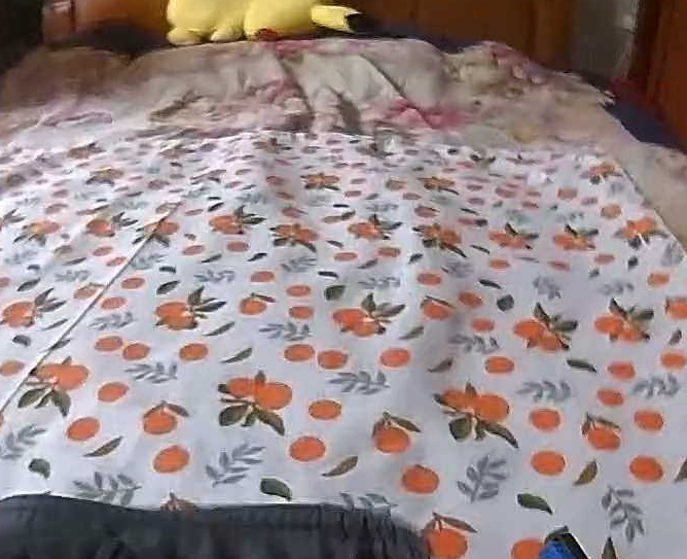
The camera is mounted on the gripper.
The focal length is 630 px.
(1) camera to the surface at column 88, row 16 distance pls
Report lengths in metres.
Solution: The surface at column 88, row 16 is at a depth of 1.608 meters.
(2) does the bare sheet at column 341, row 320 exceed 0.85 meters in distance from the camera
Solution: No
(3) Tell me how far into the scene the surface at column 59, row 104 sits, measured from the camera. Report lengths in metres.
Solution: In camera coordinates, the surface at column 59, row 104 has a depth of 1.190 meters.
